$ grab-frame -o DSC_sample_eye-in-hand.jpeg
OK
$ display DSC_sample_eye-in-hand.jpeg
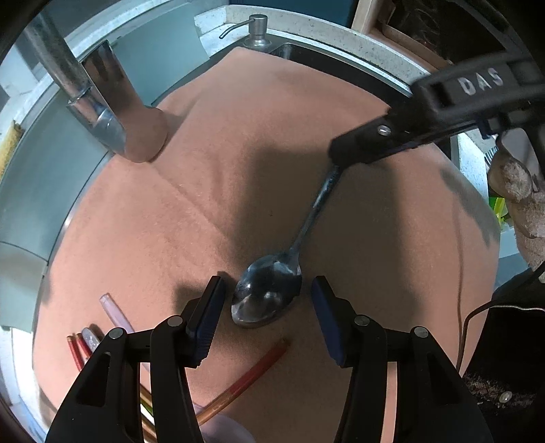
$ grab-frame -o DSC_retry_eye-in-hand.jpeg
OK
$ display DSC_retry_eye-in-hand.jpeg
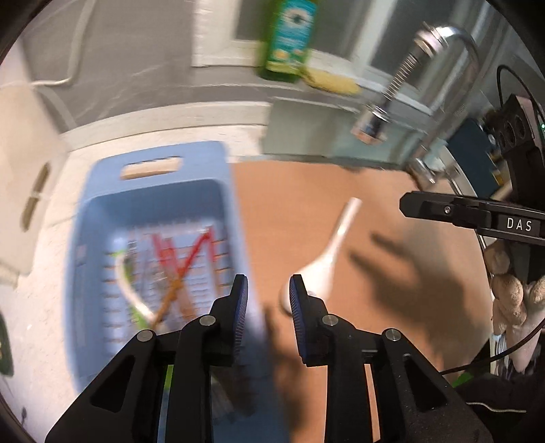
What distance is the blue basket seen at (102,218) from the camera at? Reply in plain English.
Estimated at 18.5 cm.
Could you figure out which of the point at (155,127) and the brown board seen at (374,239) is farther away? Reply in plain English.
The point at (155,127) is more distant.
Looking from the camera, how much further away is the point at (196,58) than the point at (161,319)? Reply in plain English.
By about 12.4 cm.
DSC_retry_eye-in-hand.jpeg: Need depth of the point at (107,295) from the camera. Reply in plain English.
Depth: 17.7 cm.
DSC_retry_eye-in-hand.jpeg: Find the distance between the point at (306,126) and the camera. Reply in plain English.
Maybe 31.0 cm.
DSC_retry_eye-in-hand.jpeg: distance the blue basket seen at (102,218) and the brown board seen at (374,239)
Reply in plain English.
It comes to 34.7 cm.
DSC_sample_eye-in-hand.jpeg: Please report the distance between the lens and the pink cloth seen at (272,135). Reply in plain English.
Roughly 14.9 cm.
